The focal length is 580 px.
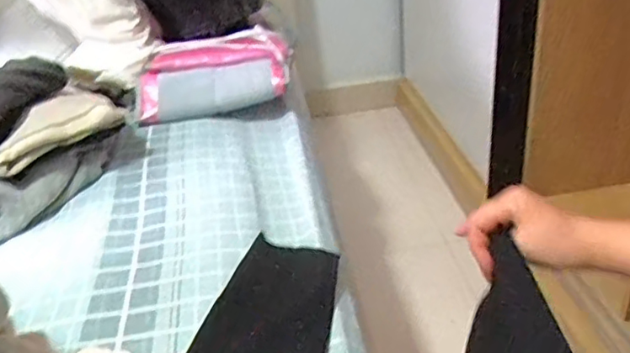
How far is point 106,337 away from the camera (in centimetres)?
56.0

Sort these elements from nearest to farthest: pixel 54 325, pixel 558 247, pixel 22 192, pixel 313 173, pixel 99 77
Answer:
pixel 558 247
pixel 54 325
pixel 22 192
pixel 313 173
pixel 99 77

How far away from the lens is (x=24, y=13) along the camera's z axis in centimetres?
103.2

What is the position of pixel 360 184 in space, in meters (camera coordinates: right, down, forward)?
(0.118, 0.021, 1.503)

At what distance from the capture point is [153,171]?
0.828 m

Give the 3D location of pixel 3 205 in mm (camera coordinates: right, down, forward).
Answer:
(-392, 37, 734)

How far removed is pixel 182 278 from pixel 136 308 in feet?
0.184

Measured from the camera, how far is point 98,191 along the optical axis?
80.1cm

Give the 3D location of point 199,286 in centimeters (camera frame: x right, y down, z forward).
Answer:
(-12.2, 11.5, 61.2)

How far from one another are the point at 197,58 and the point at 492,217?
2.174 ft

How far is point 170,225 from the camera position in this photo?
2.323 feet

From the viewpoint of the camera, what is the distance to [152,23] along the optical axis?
1087 millimetres

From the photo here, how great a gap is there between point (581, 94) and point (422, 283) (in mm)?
551

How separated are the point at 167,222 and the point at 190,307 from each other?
0.524 feet

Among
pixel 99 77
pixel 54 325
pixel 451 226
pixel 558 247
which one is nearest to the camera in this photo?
pixel 558 247

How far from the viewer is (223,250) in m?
0.658

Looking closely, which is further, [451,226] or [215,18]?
[451,226]

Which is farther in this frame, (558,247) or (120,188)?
(120,188)

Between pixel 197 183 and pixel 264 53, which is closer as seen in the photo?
pixel 197 183

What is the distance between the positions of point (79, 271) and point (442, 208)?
998 millimetres

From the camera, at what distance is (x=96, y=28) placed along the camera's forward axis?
1.046 m

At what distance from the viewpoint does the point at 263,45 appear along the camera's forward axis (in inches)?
41.43

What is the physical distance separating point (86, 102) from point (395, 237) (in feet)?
2.605
